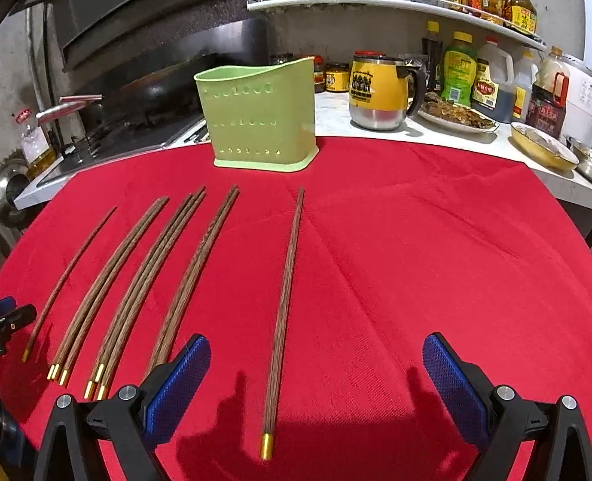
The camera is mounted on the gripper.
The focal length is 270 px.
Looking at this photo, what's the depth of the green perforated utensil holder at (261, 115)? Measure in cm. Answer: 28.1 cm
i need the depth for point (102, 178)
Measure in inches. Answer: 16.5 in
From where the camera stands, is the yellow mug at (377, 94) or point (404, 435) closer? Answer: point (404, 435)
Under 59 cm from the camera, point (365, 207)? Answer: yep
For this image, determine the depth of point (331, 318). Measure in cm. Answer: 17.3 cm
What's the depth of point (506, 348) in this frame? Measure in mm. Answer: 132 mm
